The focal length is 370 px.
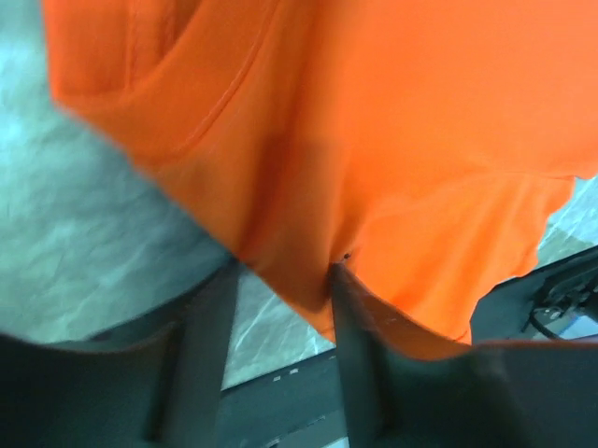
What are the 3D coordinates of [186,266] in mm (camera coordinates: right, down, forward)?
(-43, 15, 140)

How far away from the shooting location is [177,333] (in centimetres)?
8.1

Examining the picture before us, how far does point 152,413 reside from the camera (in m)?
0.068

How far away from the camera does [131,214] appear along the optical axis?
4.65 inches

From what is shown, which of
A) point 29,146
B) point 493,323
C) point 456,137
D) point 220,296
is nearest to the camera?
point 29,146

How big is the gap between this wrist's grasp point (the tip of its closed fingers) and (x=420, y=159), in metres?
0.076

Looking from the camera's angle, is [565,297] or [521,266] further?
[565,297]

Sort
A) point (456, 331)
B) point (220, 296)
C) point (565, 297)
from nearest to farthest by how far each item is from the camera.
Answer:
point (220, 296)
point (456, 331)
point (565, 297)

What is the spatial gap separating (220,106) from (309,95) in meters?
0.029

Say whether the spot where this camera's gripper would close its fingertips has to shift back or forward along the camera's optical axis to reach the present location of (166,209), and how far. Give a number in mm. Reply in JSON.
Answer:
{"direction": "back", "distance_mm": 26}

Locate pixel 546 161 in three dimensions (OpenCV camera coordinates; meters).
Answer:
(0.135, -0.035, 0.196)

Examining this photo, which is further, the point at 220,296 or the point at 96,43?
the point at 220,296

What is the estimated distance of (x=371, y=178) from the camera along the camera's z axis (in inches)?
5.94

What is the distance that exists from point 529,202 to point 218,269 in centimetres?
19.3

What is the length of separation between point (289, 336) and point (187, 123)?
0.130 meters

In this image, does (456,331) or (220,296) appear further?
(456,331)

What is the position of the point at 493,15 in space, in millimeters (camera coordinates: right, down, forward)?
(74, -80, 136)

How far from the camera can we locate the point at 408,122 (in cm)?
14.6

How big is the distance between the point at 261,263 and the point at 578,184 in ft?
0.786

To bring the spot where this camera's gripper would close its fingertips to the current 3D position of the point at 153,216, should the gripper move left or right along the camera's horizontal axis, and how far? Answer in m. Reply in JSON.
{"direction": "left", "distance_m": 0.042}

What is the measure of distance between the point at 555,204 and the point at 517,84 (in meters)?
0.110

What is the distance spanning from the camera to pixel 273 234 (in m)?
0.141

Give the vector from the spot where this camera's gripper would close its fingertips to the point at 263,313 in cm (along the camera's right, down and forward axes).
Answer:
(-1.1, 2.4, 2.7)

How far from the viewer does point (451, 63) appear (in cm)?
14.0

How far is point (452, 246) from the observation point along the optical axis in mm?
207

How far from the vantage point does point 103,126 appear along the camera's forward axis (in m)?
0.098

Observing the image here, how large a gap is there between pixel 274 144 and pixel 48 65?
0.065m
